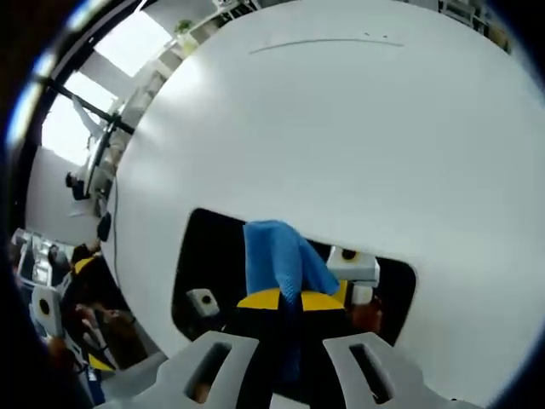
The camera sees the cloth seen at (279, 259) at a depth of 4 in.
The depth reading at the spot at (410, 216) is 5 in.
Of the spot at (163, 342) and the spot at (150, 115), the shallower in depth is the spot at (163, 342).
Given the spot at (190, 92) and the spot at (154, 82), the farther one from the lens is the spot at (154, 82).
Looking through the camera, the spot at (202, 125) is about 9 in away.
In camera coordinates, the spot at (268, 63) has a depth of 9 in.
